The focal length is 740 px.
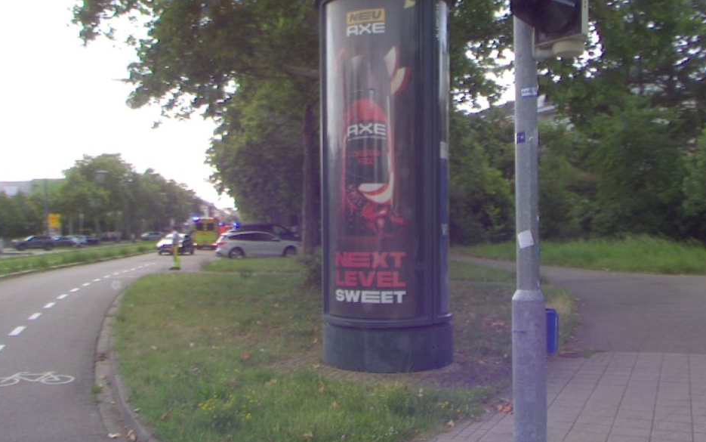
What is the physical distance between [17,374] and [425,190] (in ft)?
16.0

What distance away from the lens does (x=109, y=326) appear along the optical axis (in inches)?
476

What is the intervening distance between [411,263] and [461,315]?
15.7 ft

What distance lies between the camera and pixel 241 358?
8.50 m

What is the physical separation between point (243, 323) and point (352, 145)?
3.97 m

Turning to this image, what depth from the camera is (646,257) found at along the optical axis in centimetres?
2483

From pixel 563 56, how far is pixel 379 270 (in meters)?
4.80

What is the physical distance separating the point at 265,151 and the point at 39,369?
1133 inches

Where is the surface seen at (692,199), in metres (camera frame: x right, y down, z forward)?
(13.15, -0.80, 28.98)

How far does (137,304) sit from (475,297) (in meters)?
6.86

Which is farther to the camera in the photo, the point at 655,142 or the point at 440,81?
the point at 655,142

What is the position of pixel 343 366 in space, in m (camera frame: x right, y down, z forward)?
(-0.10, 1.54, 8.16)

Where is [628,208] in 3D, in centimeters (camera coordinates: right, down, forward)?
(1281, -54, 3466)

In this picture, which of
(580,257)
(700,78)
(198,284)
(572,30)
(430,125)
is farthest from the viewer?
(700,78)

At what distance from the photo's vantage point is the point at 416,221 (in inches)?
319

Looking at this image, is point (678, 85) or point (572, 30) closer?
point (572, 30)

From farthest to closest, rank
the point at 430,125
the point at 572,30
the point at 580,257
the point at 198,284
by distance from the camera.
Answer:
the point at 580,257, the point at 198,284, the point at 430,125, the point at 572,30

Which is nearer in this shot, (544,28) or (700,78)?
(544,28)

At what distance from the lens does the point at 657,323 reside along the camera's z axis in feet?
41.4

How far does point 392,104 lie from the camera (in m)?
8.04

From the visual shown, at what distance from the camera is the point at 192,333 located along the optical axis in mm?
10438

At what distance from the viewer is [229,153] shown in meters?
38.7

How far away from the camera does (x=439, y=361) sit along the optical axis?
822 centimetres
